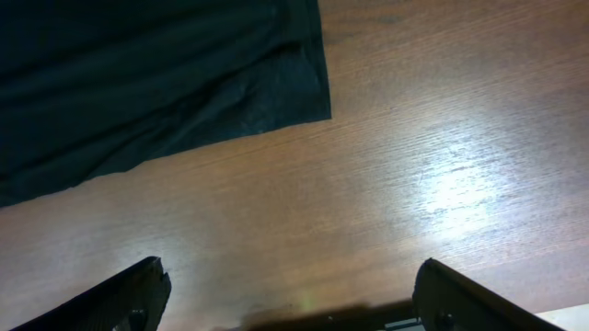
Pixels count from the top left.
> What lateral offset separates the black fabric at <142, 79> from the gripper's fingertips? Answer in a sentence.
Relative to the jaws, the side-to-side position of the black fabric is 13.8 centimetres to the left.
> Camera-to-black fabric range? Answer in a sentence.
The camera is separated from the black fabric by 27.1 centimetres.
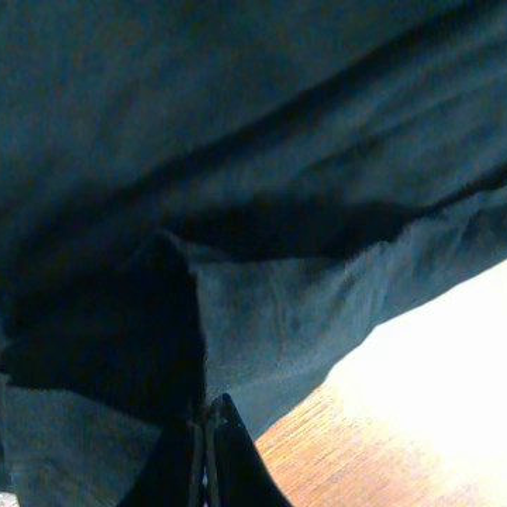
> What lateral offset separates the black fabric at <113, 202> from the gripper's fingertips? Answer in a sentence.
Relative to the jaws, the side-to-side position of the black fabric at <113, 202> is 3.4 centimetres to the left.
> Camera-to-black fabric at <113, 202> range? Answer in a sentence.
The camera is separated from the black fabric at <113, 202> by 16.4 centimetres.
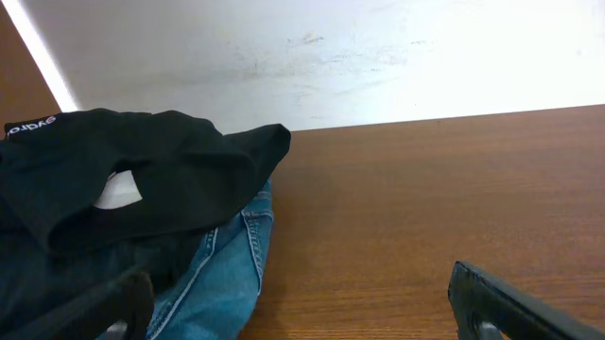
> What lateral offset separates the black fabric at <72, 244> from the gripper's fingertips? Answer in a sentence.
Relative to the jaws, the side-to-side position of the black fabric at <72, 244> is 13.7 centimetres to the left.
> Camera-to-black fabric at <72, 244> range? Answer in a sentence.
The camera is separated from the black fabric at <72, 244> by 18.2 centimetres.
